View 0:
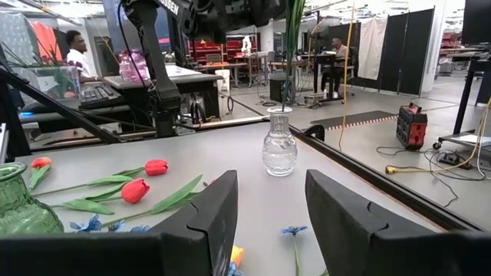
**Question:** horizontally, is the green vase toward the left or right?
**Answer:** left

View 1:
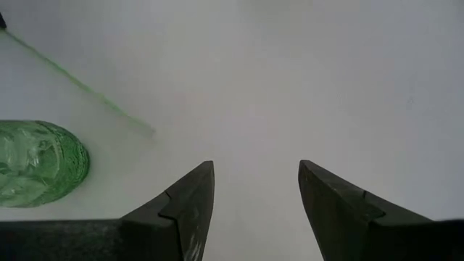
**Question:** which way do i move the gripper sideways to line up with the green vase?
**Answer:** left

